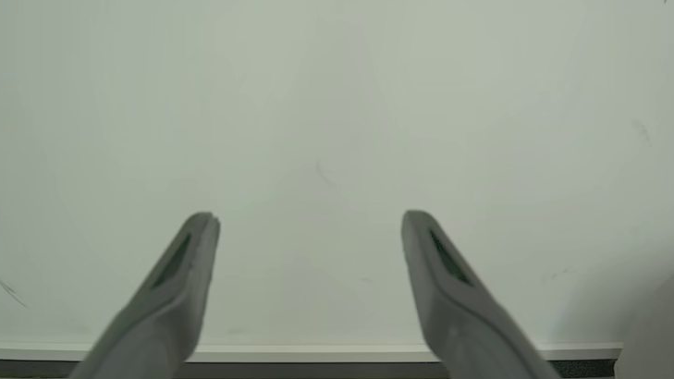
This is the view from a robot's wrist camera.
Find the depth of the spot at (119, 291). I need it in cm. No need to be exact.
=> Somewhere near 65 cm.
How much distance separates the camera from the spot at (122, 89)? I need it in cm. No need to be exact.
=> Estimated at 53 cm.
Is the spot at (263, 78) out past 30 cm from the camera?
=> Yes.
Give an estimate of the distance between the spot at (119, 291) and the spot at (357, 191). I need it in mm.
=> About 384 mm apart.
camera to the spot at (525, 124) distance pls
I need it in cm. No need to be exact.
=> Depth: 60 cm.
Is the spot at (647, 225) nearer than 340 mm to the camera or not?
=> No.
